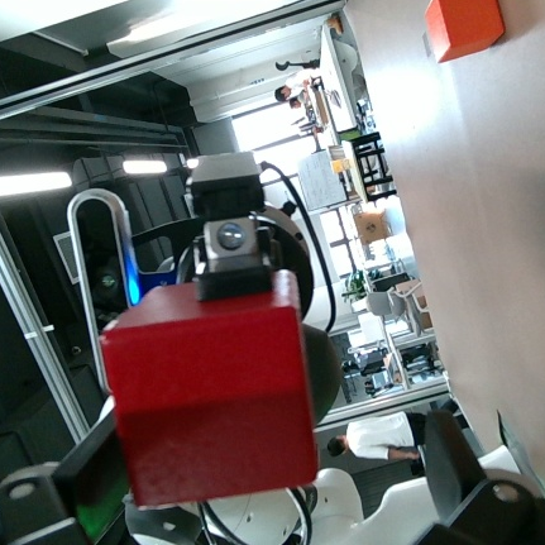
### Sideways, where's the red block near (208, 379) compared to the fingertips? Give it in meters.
0.019 meters to the left

